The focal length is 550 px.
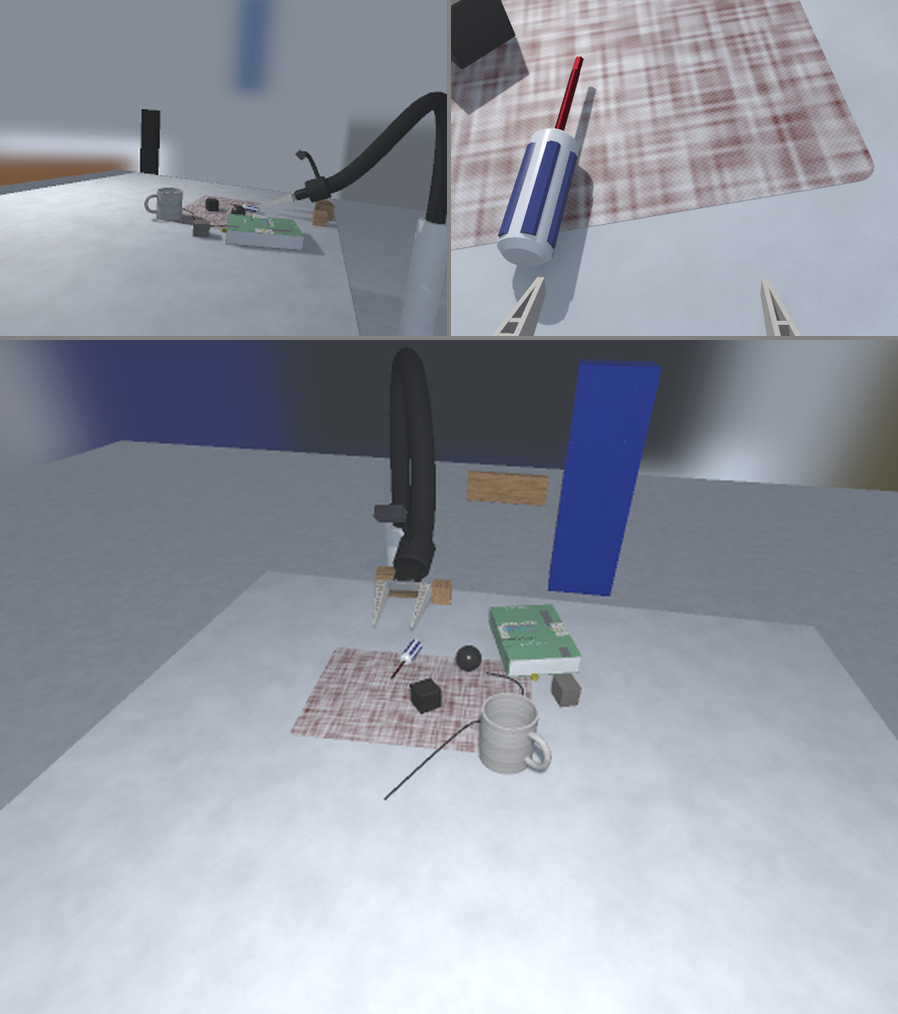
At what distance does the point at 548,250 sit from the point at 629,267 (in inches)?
1.25

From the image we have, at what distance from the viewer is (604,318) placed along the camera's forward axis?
0.205m

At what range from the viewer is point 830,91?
0.260m

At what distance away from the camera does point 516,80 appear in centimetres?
28.8

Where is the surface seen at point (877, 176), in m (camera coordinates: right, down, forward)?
(0.085, 0.004, 0.229)

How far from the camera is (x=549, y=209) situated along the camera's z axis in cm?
21.4

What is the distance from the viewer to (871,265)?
0.674 ft

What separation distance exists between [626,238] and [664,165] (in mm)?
39

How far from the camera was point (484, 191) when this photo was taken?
246 millimetres

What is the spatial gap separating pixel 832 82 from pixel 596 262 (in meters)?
0.141

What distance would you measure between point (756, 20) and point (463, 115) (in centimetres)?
16.2

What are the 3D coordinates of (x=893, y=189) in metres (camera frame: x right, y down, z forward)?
(0.090, 0.009, 0.224)

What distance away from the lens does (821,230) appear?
216 mm

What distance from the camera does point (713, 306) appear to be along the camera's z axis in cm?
20.3

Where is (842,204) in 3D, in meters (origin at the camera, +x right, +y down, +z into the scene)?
(0.069, 0.015, 0.223)

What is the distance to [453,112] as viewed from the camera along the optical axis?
0.279 m

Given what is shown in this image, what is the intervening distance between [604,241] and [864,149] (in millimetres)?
118
